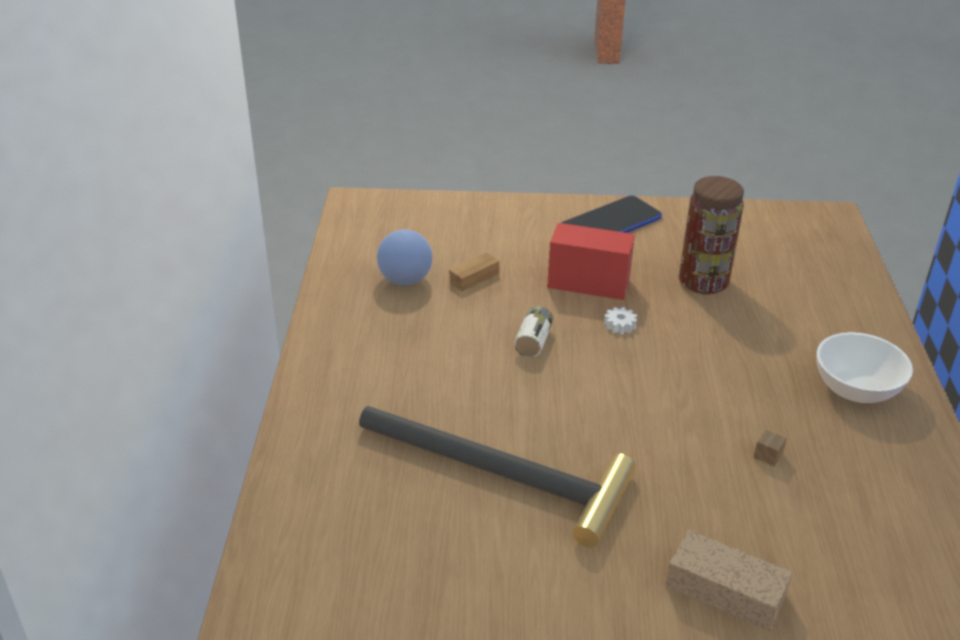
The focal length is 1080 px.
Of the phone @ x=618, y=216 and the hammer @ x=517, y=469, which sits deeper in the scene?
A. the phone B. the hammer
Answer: A
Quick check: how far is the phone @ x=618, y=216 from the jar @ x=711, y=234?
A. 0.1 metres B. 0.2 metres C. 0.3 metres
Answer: B
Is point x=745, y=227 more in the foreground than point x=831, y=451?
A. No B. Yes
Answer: A
